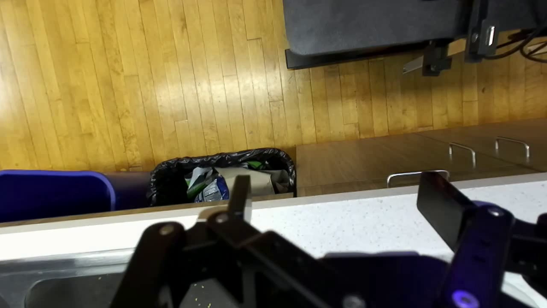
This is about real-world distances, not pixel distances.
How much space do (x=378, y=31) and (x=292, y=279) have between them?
34.6 cm

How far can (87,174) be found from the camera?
0.86 meters

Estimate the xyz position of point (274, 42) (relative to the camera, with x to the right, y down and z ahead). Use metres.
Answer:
(-0.002, -0.458, 1.285)

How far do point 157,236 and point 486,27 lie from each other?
1.255 ft

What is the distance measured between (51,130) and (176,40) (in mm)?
706

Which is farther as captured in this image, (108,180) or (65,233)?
(108,180)

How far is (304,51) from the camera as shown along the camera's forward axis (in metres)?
0.37

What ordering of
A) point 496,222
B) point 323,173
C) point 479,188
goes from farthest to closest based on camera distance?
point 323,173, point 479,188, point 496,222

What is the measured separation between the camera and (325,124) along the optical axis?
1.32 metres

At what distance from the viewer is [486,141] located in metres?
0.82

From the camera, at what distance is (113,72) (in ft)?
4.44

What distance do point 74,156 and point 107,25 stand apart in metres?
0.60

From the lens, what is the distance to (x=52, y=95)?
139.1 centimetres

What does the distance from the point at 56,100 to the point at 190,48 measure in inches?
25.79

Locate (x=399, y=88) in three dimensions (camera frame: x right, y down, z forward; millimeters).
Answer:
(505, -269, 1278)

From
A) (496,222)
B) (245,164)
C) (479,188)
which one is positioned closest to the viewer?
(496,222)

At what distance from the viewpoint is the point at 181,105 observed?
1.35 m

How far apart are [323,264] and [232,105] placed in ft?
4.22

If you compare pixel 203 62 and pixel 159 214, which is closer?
pixel 159 214

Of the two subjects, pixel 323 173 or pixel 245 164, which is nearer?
pixel 323 173

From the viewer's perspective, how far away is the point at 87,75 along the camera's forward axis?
1.36 metres

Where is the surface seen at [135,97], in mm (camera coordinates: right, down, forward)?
(-608, -249, 1361)

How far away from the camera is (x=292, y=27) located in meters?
0.36
